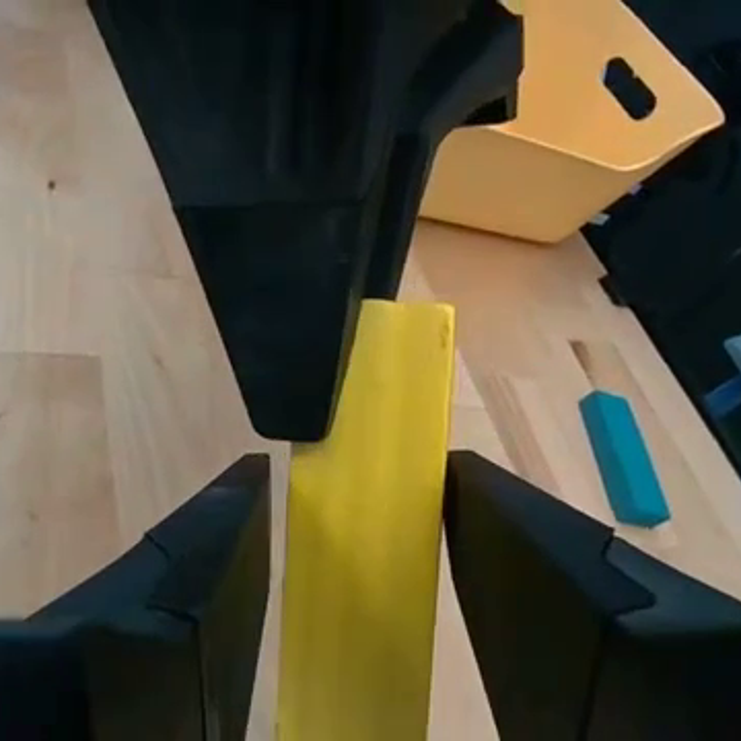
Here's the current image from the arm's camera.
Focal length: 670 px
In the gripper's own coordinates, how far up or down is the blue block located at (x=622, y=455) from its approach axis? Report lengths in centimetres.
9.7 down
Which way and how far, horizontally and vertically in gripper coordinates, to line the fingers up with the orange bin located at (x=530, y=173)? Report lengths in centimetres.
12.7 right, 3.5 up
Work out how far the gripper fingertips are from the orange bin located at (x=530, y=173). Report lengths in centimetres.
33.2
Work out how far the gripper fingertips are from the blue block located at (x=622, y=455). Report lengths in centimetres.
27.6
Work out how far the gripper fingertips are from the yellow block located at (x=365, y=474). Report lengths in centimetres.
1.0
